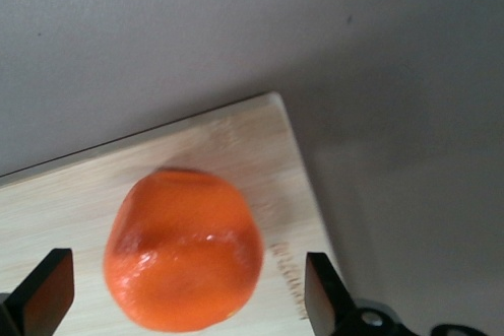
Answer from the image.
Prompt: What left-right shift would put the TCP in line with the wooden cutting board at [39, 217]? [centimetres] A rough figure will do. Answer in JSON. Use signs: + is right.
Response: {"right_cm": -9}

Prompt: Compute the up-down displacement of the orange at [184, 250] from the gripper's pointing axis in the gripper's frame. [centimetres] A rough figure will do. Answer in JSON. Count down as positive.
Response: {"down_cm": -1}

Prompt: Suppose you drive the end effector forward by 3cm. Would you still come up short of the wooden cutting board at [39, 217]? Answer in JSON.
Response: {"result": true}

